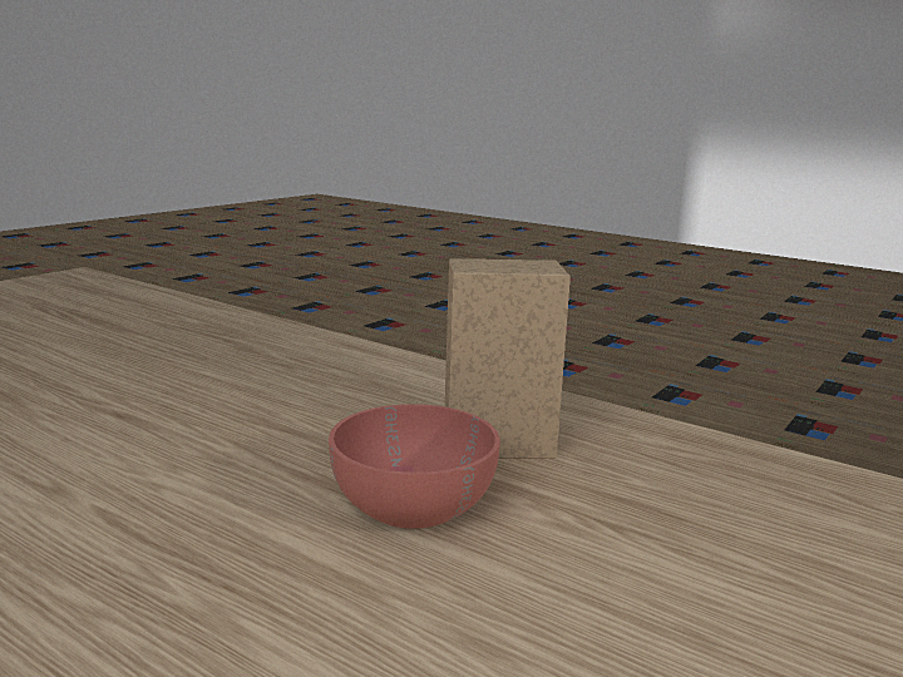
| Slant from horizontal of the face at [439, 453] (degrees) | 59 |
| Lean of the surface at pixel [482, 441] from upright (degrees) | 7 |
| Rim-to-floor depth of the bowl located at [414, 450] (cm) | 3.9 |
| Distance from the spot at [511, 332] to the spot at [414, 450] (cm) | 9.1 |
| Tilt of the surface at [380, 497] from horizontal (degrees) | 78 |
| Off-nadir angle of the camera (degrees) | 73 |
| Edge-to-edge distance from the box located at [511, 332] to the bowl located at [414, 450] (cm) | 1.7 |
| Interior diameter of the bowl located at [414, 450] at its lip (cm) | 8.7 |
